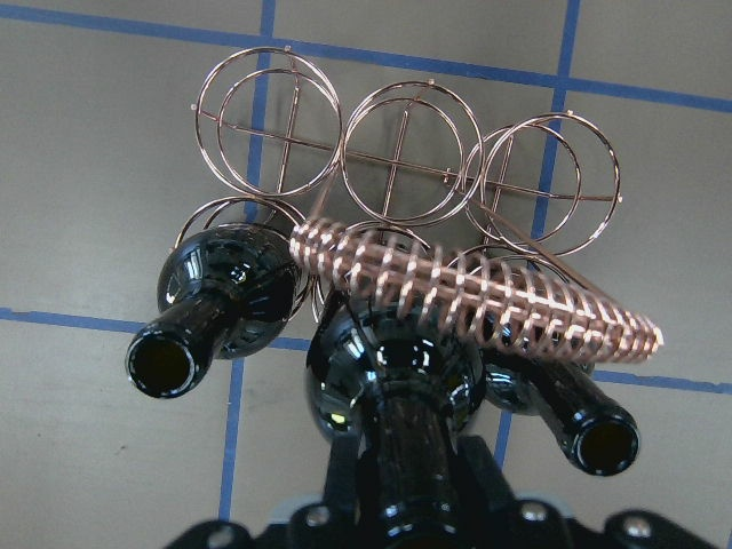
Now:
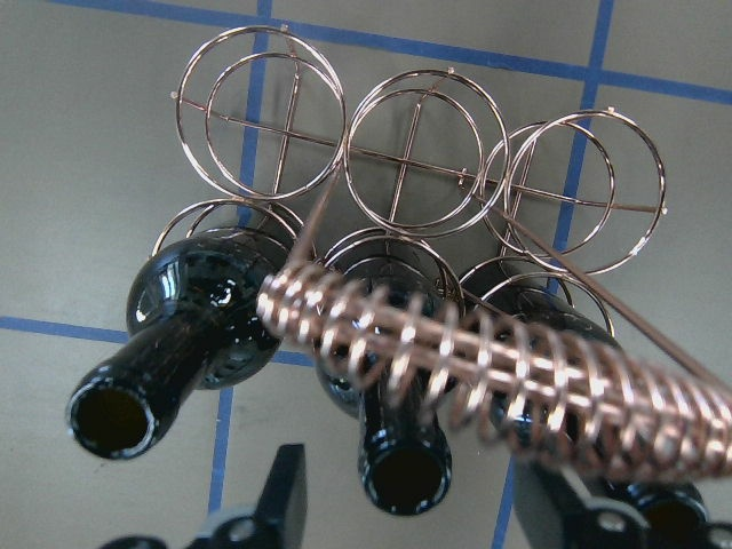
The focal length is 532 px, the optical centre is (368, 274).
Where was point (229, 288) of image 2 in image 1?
[244, 271]
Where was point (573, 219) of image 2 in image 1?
[548, 212]
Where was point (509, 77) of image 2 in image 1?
[486, 86]
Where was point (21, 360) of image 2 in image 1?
[48, 351]
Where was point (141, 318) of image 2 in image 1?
[170, 299]
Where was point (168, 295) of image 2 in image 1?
[193, 277]
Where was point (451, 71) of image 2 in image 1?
[431, 82]
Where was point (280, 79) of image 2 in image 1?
[282, 92]
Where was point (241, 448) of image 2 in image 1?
[251, 429]
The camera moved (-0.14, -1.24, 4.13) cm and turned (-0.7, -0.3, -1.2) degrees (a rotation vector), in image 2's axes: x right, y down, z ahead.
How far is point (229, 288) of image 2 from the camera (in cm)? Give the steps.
In image 1: (244, 271)
Lens distortion: small
Corrected for the turn = (244, 271) rotated by (0.7, 0.3, 1.2) degrees = (247, 262)
Shift in y = 262 − 288 = -26 px
Pixels from centre = 262 − 274 = -12 px
Depth = (focal length × move down − pixels from centre × move ahead) ÷ shift = (532 × (-1.24) − (-12) × 4.13) ÷ (-26) = (-659.68 − (-49.56)) ÷ (-26) = -610.12 ÷ (-26) = 23.5 cm
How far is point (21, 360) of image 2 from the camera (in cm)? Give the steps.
In image 1: (48, 351)
Lens distortion: small
Corrected for the turn = (48, 351) rotated by (0.7, 0.3, 1.2) degrees = (51, 337)
Shift in x = 51 − 21 = 30 px
Pixels from centre = 51 − 368 = -317 px
Depth = (focal length × move right − pixels from centre × move ahead) ÷ shift = (532 × (-0.14) − (-317) × 4.13) ÷ 30 = (-74.48 − (-1309.21)) ÷ 30 = 1234.73 ÷ 30 = 41.2 cm
